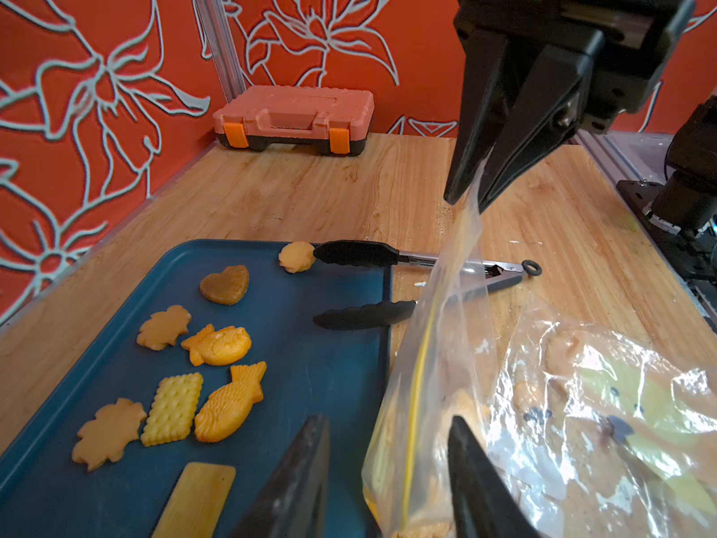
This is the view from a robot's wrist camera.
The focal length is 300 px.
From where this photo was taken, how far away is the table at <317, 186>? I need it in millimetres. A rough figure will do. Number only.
494
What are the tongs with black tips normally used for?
Gripping and serving food
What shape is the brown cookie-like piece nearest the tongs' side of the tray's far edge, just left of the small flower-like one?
Heart-shaped
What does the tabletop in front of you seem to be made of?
Wood
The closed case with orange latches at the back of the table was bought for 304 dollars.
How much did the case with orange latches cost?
304 dollars
